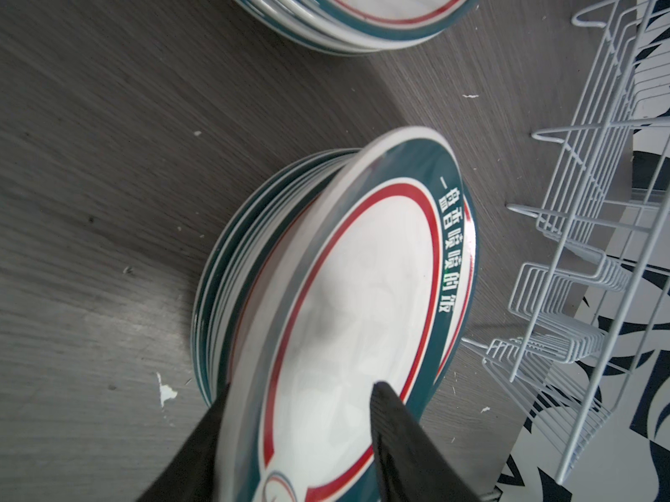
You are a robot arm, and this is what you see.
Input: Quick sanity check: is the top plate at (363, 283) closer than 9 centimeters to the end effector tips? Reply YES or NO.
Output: YES.
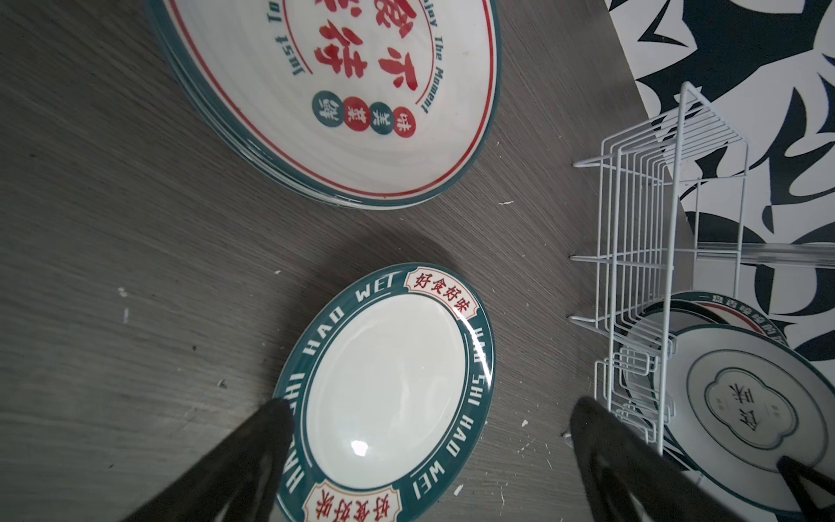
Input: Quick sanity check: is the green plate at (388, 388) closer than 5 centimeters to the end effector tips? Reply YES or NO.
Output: NO.
